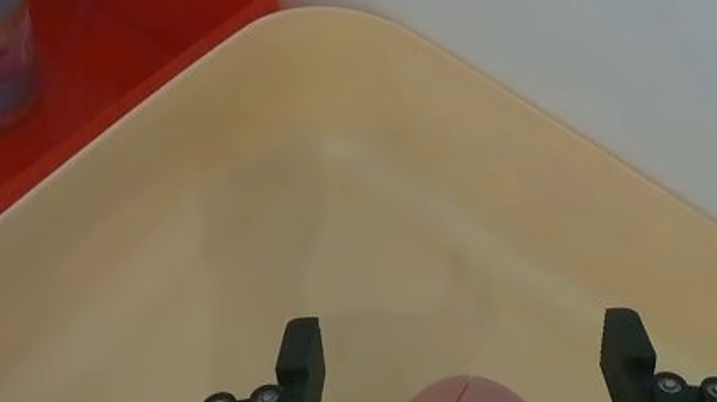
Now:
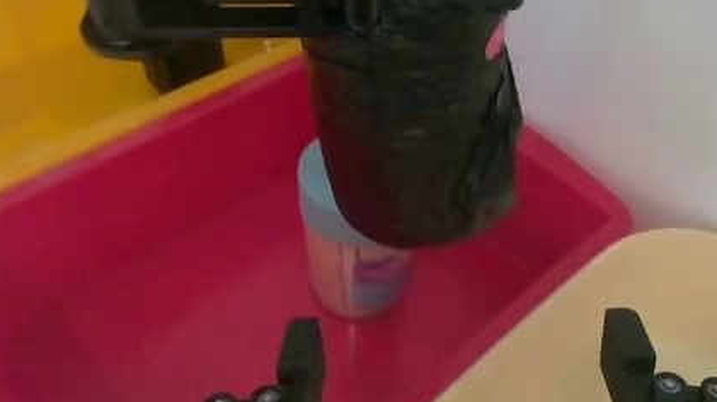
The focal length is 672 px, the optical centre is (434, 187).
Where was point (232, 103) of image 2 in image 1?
out of view
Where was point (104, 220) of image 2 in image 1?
out of view
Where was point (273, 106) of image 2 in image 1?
out of view
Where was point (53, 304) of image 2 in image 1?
out of view
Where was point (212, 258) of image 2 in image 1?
out of view
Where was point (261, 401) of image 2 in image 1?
on the gripper
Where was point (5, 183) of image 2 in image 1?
out of view
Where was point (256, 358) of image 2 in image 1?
out of view
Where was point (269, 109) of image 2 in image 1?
out of view
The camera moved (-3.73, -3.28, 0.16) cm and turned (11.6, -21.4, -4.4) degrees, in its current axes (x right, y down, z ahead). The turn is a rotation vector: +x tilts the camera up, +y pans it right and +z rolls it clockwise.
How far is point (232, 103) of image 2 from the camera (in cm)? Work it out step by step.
Match in image 1: out of view, so can't triangulate
Estimated depth ≈ 30.6 cm
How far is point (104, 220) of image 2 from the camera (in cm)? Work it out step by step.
Match in image 1: out of view, so can't triangulate
Estimated depth ≈ 29.3 cm
